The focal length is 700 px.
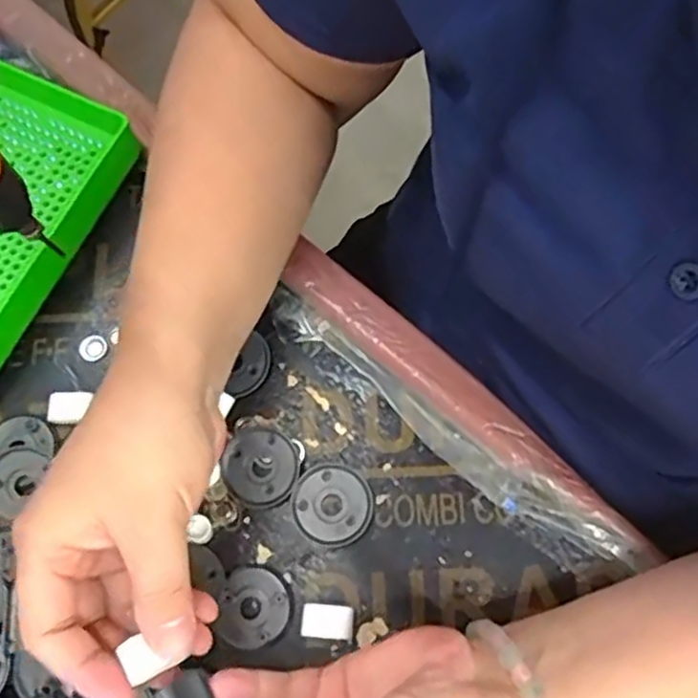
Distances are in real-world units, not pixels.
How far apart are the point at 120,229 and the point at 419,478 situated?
0.237 metres

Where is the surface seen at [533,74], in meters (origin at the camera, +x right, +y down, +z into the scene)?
(0.059, -0.088, 0.225)

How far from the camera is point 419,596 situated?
14.53 inches

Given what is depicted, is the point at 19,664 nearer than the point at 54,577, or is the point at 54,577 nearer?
the point at 54,577

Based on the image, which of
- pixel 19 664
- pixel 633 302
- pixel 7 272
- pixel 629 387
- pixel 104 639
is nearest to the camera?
pixel 633 302

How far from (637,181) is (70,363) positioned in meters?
0.324

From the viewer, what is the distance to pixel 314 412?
39.8cm

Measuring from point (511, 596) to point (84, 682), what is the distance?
0.210 metres

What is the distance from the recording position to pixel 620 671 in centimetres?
28.7

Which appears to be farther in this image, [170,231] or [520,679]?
[170,231]

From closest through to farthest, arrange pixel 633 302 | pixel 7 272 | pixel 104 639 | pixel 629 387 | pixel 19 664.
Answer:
pixel 633 302, pixel 629 387, pixel 104 639, pixel 19 664, pixel 7 272

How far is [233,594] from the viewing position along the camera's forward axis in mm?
367

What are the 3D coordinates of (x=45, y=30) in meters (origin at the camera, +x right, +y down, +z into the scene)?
(-0.200, -0.210, 0.464)

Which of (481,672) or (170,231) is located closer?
(481,672)

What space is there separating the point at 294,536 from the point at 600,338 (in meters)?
0.199

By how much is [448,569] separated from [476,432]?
74 mm

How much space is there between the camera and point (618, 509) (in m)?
0.370

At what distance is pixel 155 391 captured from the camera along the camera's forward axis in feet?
0.963

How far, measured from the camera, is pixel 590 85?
8.42 inches

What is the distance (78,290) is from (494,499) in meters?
0.272

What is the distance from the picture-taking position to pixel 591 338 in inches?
10.50

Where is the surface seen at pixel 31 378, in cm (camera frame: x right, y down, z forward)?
(-18.6, 1.7, 41.1)

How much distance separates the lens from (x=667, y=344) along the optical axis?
244 mm
